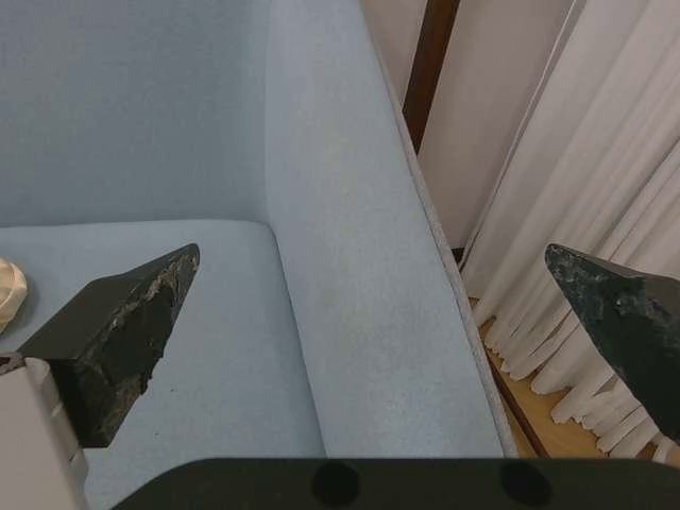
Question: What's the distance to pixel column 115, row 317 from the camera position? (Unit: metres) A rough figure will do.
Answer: ~0.07 metres

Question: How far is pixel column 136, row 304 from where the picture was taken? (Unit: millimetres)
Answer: ~74 millimetres

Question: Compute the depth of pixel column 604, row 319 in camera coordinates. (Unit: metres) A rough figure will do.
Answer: ~0.08 metres

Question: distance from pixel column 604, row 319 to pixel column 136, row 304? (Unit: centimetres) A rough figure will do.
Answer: ~10 centimetres

